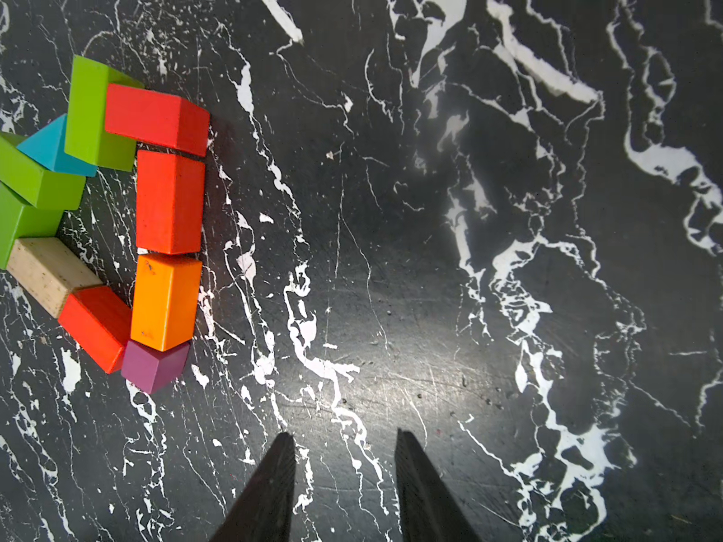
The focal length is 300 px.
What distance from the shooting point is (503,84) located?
16.8 centimetres

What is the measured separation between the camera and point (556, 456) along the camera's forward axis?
0.619 feet

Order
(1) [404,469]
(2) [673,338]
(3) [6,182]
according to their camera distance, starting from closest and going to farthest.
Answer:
(1) [404,469] < (2) [673,338] < (3) [6,182]

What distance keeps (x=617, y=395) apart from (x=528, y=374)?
0.154 ft

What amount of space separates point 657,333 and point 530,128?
0.12 m

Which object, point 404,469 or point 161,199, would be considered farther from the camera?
point 161,199

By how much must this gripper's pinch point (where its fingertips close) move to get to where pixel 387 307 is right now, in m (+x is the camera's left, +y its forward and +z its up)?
(-0.020, 0.103, 0.029)

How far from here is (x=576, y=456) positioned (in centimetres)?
18.6

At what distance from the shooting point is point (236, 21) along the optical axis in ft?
0.63

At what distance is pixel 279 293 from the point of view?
0.696 feet

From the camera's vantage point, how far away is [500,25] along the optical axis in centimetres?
16.5

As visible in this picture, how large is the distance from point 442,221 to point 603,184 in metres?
0.08

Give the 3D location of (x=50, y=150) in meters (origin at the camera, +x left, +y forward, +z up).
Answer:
(0.216, 0.201, 0.078)

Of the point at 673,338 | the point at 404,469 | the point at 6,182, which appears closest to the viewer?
the point at 404,469

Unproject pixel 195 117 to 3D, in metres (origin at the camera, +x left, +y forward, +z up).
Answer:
(0.108, 0.192, 0.092)

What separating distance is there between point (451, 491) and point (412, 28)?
0.27 m

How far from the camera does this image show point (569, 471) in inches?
7.41

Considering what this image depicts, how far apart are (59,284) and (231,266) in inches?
5.26

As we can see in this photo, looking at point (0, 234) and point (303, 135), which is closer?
point (303, 135)

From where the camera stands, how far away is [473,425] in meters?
0.20

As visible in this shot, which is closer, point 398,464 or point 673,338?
point 398,464

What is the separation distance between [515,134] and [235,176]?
176mm

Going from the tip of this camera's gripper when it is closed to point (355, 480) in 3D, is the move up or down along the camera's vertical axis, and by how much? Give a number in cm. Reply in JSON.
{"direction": "down", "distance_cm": 9.1}

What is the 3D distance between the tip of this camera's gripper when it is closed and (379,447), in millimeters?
135

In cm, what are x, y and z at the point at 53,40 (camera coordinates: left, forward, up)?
(23.6, 22.3, 16.5)

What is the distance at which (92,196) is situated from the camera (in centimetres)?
23.5

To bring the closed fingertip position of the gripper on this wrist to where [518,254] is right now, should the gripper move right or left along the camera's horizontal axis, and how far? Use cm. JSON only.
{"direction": "right", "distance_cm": 9.3}
